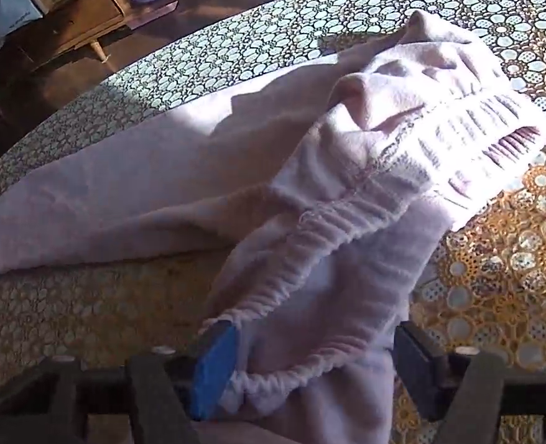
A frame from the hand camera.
depth reading for the point at (440, 119)	6.7 inches.
distance camera to the point at (269, 326)	6.1 inches.
the point at (507, 305) camera range	7.2 inches.
